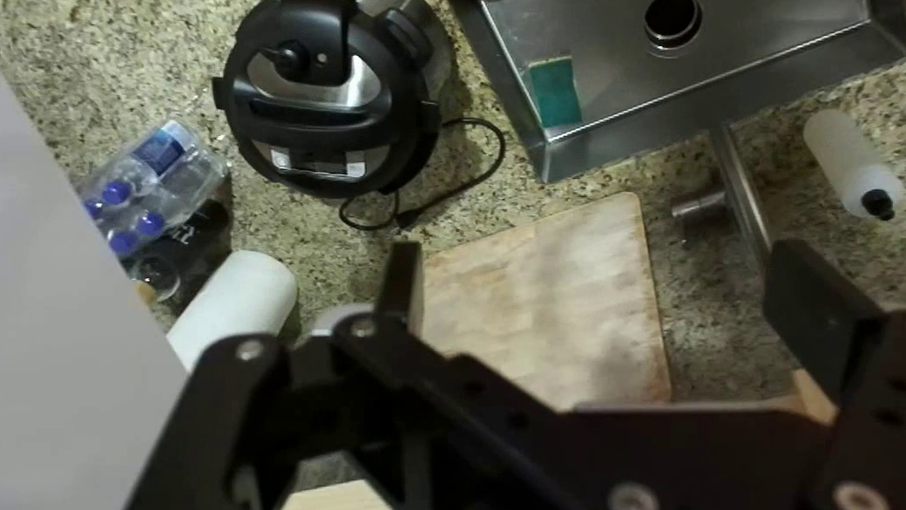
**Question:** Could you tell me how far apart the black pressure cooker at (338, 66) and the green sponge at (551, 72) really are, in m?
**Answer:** 0.475 metres.

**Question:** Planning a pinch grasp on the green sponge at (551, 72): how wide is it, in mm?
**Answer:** 70 millimetres.

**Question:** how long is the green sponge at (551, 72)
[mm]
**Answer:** 115 millimetres.

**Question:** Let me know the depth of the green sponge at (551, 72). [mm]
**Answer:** 1048 millimetres.

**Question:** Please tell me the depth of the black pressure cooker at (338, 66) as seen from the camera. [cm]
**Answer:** 66.0 centimetres.

